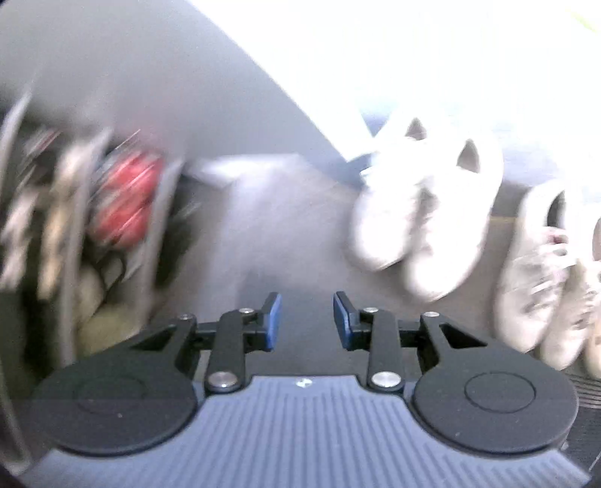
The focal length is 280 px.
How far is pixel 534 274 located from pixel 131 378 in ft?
1.42

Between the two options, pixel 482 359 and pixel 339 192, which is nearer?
pixel 482 359

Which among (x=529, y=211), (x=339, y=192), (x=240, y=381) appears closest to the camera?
(x=240, y=381)

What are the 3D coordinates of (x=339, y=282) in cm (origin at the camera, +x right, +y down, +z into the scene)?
(5.4, 6.3, 45.3)

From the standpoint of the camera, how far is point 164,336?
0.08 meters

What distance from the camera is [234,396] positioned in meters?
0.05

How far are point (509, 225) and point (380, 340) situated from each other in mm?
436

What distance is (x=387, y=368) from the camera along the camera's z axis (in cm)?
6.3

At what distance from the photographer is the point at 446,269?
1.184 feet

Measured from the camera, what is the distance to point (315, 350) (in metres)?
0.46

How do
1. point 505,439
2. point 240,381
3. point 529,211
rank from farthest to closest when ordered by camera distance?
point 529,211
point 240,381
point 505,439

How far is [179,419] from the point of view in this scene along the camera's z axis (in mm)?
43

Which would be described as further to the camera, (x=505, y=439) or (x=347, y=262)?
(x=347, y=262)

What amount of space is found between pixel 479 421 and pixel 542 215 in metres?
0.43

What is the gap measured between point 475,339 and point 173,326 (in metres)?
0.10

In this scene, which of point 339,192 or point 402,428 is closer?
point 402,428

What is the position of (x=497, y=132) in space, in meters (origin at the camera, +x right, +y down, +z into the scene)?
(0.361, -0.209, 0.407)

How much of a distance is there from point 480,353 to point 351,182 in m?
0.43

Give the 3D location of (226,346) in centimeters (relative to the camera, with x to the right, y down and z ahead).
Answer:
(-2.3, 3.0, 7.4)

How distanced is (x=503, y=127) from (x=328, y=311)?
0.48m

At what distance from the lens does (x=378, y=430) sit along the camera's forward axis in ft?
0.14

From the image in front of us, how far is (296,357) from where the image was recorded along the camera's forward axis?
46.6cm

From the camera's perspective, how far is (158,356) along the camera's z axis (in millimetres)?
64
